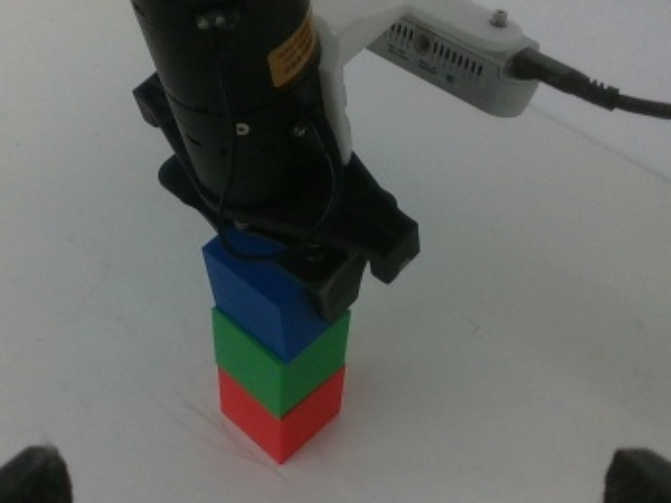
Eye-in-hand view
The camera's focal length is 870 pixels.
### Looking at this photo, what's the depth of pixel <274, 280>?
38.6cm

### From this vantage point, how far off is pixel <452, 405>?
52.2cm

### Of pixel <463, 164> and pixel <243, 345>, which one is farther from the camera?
pixel <463, 164>

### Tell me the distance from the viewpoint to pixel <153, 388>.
51.1cm

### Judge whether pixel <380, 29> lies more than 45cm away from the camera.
no

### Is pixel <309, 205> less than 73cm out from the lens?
yes

